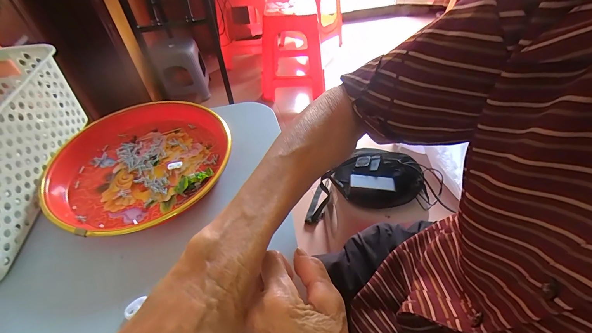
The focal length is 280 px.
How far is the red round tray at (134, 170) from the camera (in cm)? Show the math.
Edges: (43, 214), (226, 123)
Actual size ≈ 25.9 cm
Size in the image = √((226 - 43)² + (214 - 123)²) = 204 px
Distance from the camera = focal length × actual size / size in the image = 280 × 25.9 / 204 = 35.5 cm
